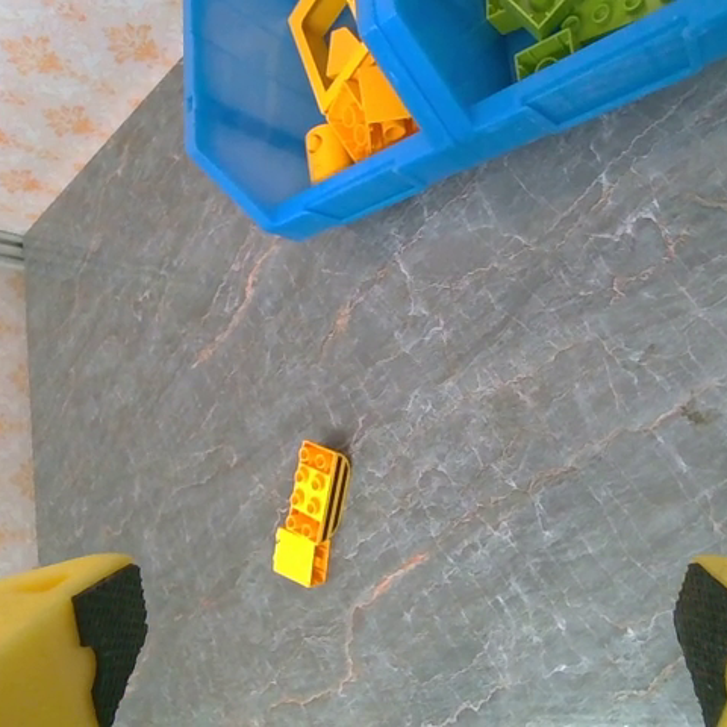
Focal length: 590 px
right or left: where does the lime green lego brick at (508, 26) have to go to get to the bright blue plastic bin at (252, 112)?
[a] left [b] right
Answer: a
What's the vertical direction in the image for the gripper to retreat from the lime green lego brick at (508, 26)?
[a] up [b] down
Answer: b
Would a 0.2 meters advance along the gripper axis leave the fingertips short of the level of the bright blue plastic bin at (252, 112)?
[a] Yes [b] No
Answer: a
